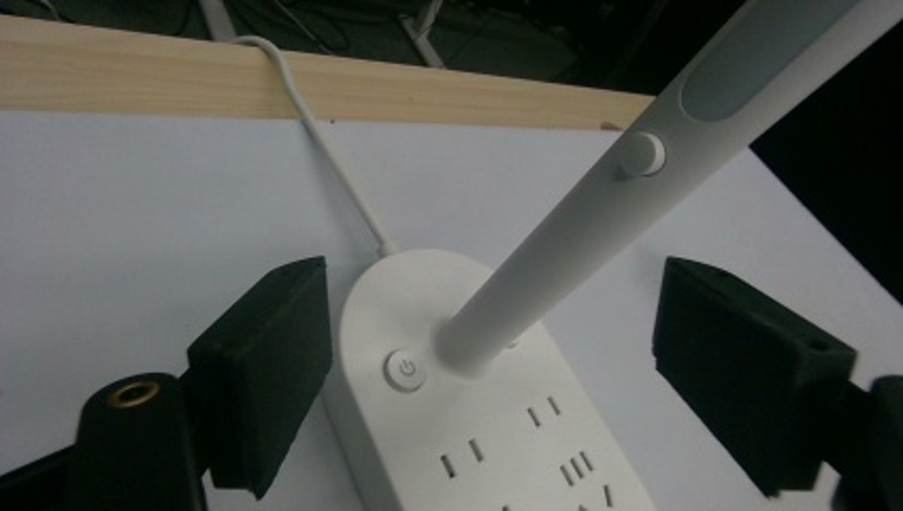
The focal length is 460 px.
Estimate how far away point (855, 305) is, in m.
0.472
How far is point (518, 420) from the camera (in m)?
0.180
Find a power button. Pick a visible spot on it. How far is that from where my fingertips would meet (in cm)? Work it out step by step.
Where the fingertips would meet: pixel (491, 286), depth ≈ 11.4 cm
Power button: pixel (405, 371), depth ≈ 16.8 cm
Forward = object depth − fingertip depth = 16.8 − 11.4 = 5.4 cm
Right of the fingertips ≈ -2.6 cm
Down from the fingertips ≈ 3.5 cm
Distance = √(forward² + right² + down²) = √(5.4² + (-2.6)² + 3.5²) = 6.9 cm
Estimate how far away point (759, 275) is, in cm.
41.5
